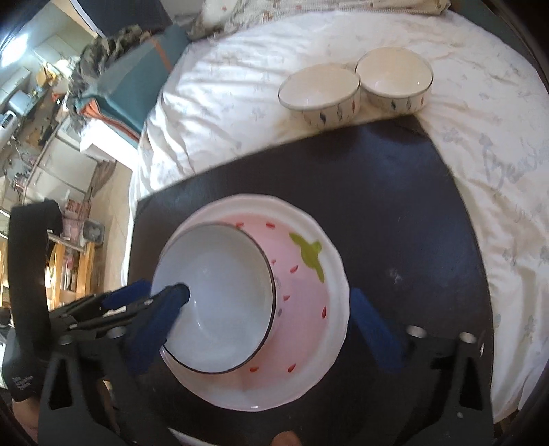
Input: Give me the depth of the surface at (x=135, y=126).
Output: 42.6 cm.
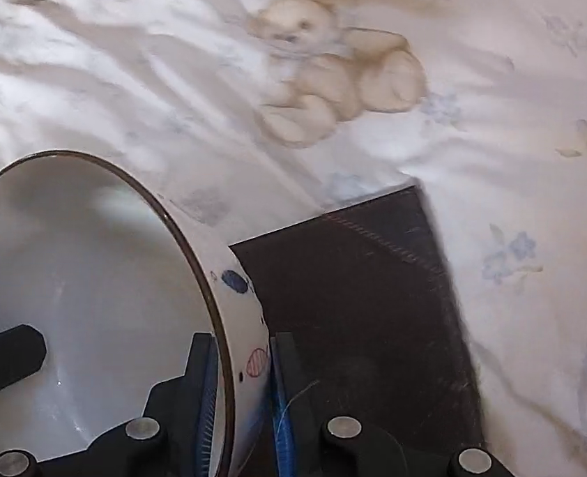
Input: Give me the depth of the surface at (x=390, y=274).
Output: 21.0 cm.
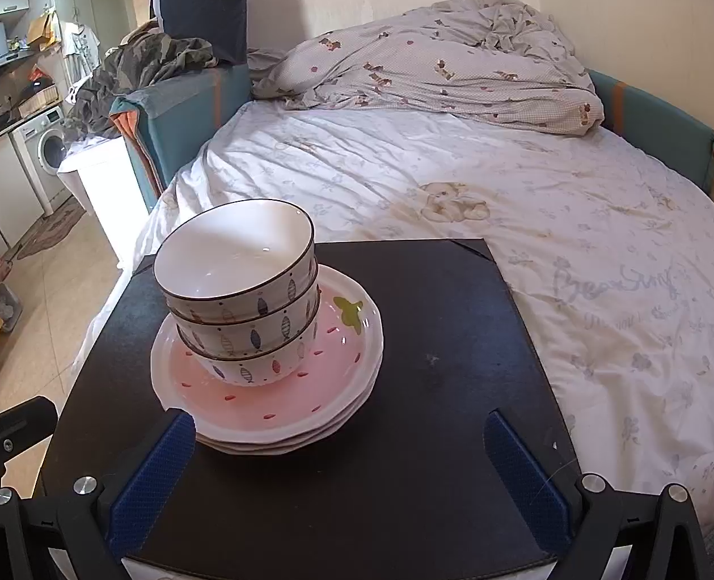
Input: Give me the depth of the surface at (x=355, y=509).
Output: 20.8 cm.
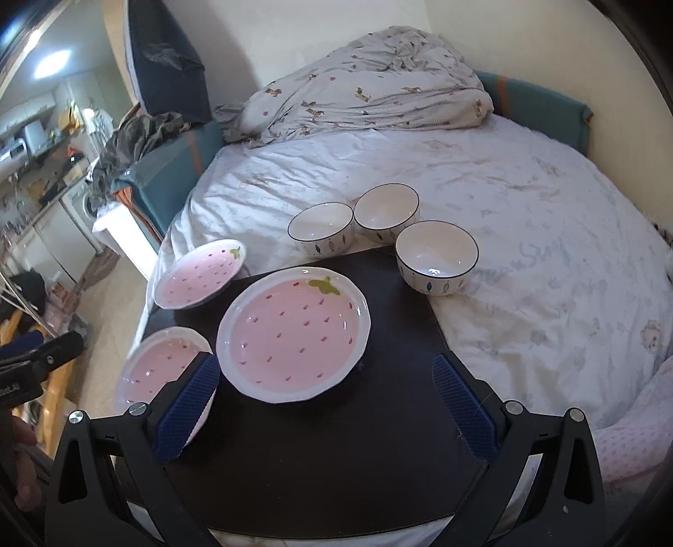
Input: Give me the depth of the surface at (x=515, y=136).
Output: 63.2 cm.
